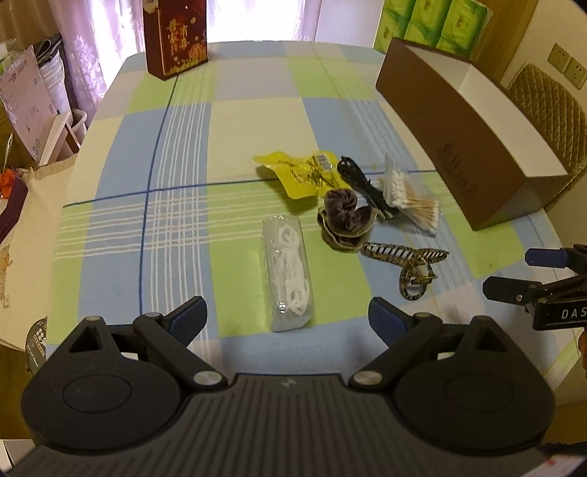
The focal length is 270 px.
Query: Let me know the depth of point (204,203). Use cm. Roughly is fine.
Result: 27 centimeters
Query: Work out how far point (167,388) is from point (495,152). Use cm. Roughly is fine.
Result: 35 centimeters
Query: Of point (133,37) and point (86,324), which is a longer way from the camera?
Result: point (133,37)
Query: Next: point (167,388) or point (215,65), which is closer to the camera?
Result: point (167,388)
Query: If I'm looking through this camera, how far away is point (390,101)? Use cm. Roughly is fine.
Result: 41 centimeters
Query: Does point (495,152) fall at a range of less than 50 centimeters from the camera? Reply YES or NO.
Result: YES
